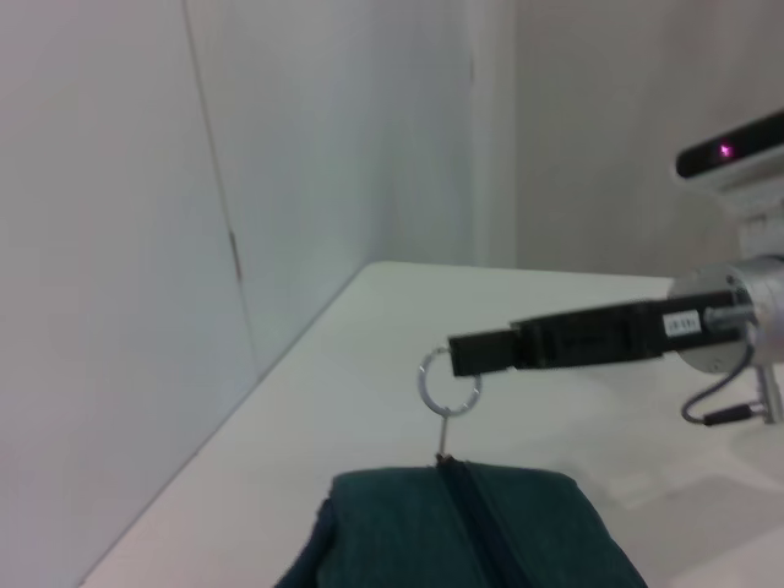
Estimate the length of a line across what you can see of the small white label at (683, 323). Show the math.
Actual size ≈ 1.8 cm
Opposite edges: (664, 327), (699, 320)
Size in the image = √((699 - 664)² + (327 - 320)²) = 36 px
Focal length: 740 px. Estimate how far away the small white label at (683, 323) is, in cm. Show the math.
Distance from the camera = focal length · actual size / size in the image = 740 · 1.8 / 36 = 37.0 cm
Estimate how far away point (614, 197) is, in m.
1.401
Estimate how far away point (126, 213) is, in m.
0.468
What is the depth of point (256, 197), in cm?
60.4
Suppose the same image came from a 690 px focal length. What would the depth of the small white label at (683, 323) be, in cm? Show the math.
Distance from the camera = focal length · actual size / size in the image = 690 · 1.8 / 36 = 34.5 cm
